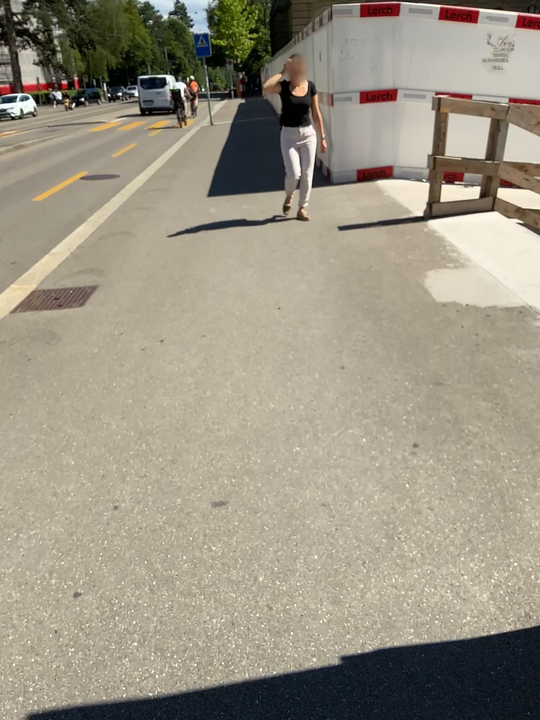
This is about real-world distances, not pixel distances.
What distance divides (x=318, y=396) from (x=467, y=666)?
1489mm

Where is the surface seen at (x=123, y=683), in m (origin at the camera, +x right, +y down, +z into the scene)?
(-0.38, 0.83, 1.54)

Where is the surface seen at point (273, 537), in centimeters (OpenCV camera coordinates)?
(1, 60, 202)

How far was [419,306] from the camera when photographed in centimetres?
382

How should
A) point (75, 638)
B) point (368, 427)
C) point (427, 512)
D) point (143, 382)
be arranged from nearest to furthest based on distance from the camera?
point (75, 638)
point (427, 512)
point (368, 427)
point (143, 382)

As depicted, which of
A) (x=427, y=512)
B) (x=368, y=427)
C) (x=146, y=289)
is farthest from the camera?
(x=146, y=289)

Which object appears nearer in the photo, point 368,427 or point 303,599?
point 303,599

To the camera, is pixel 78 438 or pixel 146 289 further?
pixel 146 289

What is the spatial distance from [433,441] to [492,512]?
0.45m

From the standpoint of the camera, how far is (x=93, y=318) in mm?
4102

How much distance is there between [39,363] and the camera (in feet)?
11.5

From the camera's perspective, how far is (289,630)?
1672 millimetres

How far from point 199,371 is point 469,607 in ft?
6.22

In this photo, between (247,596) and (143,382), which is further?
(143,382)

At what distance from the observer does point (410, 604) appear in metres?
1.72

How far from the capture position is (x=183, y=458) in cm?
248

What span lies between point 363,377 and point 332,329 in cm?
66

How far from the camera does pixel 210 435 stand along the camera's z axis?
2.62 m

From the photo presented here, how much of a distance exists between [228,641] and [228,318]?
2.49 m

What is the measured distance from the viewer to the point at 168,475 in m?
2.37

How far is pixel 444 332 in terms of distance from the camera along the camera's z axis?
343 centimetres

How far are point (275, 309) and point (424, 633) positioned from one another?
8.52 feet

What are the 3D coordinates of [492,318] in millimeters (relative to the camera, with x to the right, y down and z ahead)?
(1312, -238, 3562)
